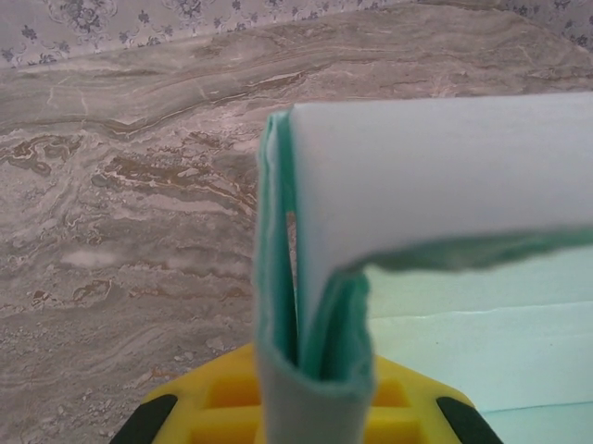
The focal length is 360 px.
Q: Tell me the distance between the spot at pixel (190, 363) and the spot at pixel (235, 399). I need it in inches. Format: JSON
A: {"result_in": 5.7}
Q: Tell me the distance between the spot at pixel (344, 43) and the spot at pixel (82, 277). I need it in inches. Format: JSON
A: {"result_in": 15.6}
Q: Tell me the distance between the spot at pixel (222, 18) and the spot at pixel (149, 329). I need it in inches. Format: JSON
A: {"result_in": 16.2}
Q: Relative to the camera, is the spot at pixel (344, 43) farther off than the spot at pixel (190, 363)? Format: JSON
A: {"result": true}
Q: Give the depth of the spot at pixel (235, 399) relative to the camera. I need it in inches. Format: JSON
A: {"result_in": 2.9}
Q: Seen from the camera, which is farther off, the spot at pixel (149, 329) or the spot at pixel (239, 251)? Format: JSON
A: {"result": "spot at pixel (239, 251)"}
